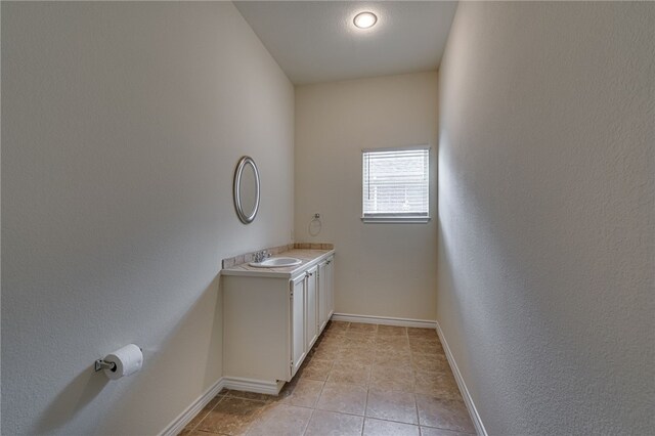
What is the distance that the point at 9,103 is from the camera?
890 mm

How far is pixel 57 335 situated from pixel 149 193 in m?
0.71

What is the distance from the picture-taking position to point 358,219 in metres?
3.33

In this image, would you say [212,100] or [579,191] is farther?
[212,100]

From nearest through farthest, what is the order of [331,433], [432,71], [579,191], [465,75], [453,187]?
[579,191] → [331,433] → [465,75] → [453,187] → [432,71]

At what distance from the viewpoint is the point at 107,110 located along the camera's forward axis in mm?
1207

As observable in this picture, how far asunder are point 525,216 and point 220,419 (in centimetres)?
205

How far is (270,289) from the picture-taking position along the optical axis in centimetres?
198

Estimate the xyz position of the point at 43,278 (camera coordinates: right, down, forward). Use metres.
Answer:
(-1.04, 0.22, 0.98)

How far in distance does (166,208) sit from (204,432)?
1351mm

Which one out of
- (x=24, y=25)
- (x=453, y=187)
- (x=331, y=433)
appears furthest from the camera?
(x=453, y=187)

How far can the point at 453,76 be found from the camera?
7.59ft

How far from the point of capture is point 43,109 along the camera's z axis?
0.98m

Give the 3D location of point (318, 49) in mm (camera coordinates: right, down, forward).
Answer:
(-89, -1730, 2762)

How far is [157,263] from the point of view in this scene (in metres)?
1.47

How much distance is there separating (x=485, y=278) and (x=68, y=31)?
2209 millimetres

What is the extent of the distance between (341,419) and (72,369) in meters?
1.45

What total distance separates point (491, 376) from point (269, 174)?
2.42 metres

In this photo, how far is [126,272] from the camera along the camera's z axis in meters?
1.29

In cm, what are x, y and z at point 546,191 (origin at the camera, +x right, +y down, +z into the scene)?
(74, -9, 91)

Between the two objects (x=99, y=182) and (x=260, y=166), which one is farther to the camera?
(x=260, y=166)

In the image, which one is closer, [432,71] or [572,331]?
[572,331]

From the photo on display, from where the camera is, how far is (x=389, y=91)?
10.7 ft
